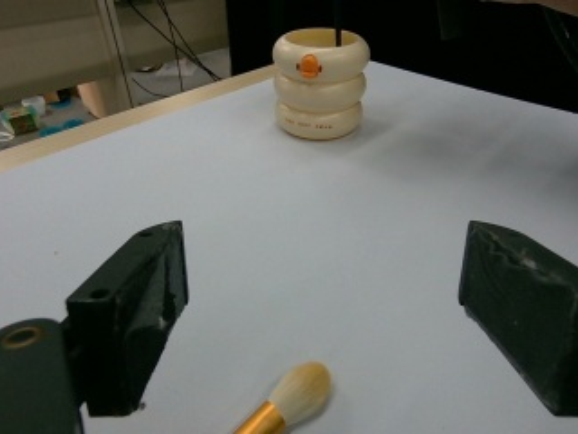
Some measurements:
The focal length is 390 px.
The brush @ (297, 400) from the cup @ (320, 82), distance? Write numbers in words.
Three hundred four millimetres
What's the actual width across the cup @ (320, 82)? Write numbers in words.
Ninety-eight millimetres
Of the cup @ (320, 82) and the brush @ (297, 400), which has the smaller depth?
The brush
